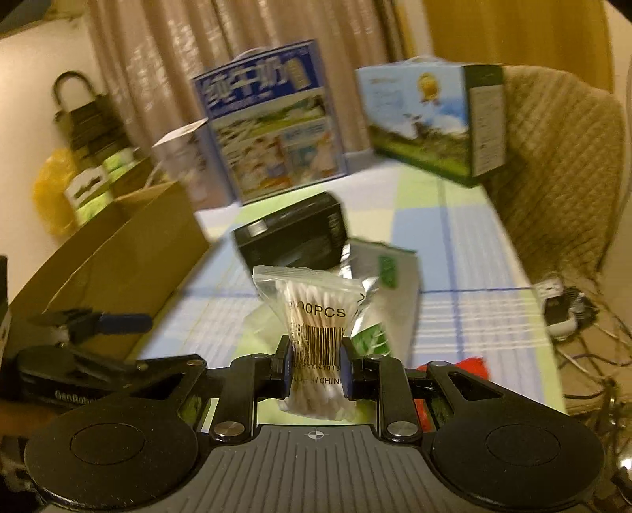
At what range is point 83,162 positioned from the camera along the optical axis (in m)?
1.337

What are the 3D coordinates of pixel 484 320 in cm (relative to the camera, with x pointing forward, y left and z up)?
(24.8, -16.1, -4.6)

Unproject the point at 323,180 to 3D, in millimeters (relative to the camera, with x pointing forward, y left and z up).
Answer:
(564, -15, 180)

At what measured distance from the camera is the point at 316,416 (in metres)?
0.126

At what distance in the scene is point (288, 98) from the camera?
1.490ft

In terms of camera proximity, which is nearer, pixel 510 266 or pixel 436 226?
pixel 510 266

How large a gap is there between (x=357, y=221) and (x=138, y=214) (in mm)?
313

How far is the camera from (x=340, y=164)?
1.793ft

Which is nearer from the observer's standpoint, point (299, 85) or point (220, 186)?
point (299, 85)

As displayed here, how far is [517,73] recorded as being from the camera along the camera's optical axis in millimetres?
395

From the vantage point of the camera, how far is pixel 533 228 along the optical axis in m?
0.572

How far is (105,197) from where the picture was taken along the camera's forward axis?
1.037 meters

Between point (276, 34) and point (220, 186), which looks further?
point (276, 34)

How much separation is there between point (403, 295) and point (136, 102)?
212.3 cm

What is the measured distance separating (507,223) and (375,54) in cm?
101.0

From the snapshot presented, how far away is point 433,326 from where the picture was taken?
26.1cm

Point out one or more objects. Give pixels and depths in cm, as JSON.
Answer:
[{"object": "power strip", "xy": [561, 312], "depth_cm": 45.5}]

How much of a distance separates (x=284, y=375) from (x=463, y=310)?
0.759ft
